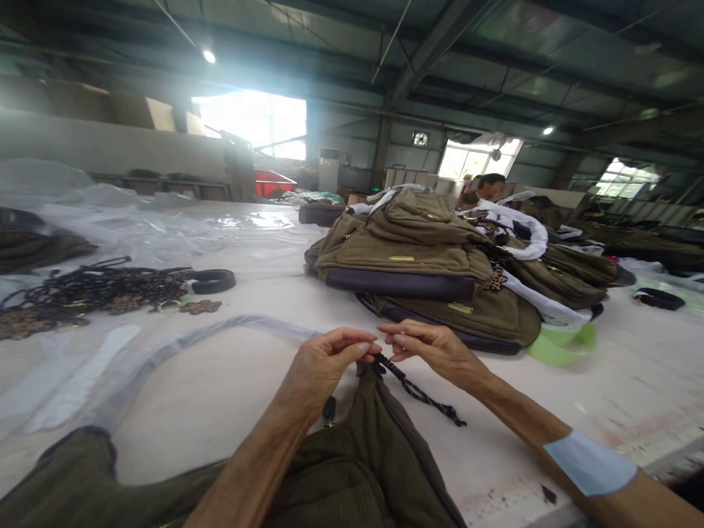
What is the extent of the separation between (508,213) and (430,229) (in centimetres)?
32.7

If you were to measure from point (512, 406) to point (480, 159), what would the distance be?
9659 millimetres

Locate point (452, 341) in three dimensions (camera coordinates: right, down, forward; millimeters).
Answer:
(116, 118, 254)

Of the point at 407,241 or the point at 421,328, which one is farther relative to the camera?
the point at 407,241

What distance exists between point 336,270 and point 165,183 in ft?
8.135

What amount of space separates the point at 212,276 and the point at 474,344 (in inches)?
22.67

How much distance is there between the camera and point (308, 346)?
250 millimetres

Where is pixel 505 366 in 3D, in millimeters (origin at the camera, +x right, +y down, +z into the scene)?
(250, 221, 352)

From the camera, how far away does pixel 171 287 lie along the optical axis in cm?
49.0

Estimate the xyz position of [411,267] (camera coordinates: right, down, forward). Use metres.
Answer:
(0.105, 0.009, 0.389)

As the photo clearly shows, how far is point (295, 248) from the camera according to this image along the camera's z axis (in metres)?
0.828

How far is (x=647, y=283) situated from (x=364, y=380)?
3.521 feet

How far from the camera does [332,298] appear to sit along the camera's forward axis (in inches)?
21.30

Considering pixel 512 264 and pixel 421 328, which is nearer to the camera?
pixel 421 328

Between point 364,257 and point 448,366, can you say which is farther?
point 364,257

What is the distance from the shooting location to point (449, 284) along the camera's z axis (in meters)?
0.374

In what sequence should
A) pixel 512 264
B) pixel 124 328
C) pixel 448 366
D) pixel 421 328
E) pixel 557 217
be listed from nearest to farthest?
pixel 448 366
pixel 421 328
pixel 124 328
pixel 512 264
pixel 557 217

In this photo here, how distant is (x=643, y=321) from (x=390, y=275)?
69.7 cm

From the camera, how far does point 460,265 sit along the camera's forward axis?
1.245 ft

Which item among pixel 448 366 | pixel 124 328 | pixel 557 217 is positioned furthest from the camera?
pixel 557 217

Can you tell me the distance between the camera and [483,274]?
37.6 cm

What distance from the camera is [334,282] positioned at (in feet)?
1.364

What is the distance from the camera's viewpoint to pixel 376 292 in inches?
15.96
